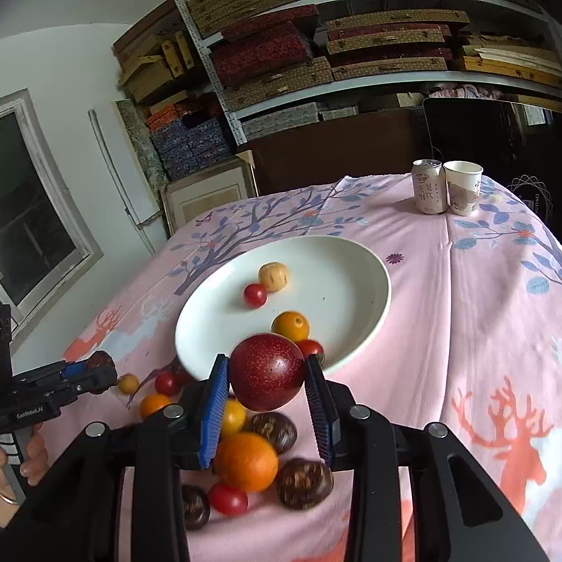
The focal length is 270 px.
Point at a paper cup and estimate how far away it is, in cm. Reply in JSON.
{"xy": [463, 187], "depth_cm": 32.2}
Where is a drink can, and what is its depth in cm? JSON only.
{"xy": [429, 186], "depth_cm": 36.4}
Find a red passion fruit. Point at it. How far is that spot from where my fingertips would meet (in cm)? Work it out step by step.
Where the fingertips would meet: pixel (270, 368), depth: about 12.9 cm
Red passion fruit: pixel (267, 372), depth: about 11.0 cm
Ahead = object depth - fingertip depth = 11.0 - 12.9 = -1.9 cm
Right of the fingertips: about -0.1 cm
Down from the fingertips: about -0.4 cm
Total distance = sqrt(ahead^2 + right^2 + down^2) = sqrt((-1.9)^2 + (-0.1)^2 + (-0.4)^2) = 1.9 cm
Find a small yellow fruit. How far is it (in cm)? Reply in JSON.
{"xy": [129, 383], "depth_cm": 29.3}
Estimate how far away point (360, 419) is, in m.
0.074
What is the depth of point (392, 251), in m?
0.351
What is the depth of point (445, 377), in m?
0.185
